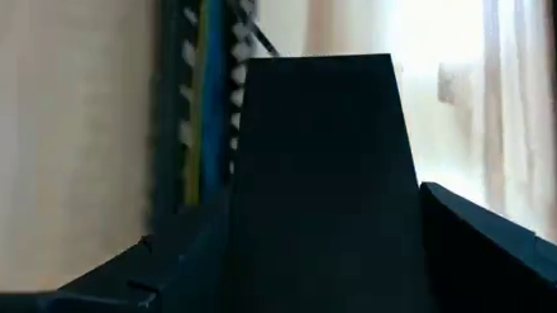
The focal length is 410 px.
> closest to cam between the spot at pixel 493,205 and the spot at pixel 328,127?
spot at pixel 328,127
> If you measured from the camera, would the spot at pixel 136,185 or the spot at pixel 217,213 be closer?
spot at pixel 217,213
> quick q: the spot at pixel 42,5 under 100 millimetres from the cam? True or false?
False.
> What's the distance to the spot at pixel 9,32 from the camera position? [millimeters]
203
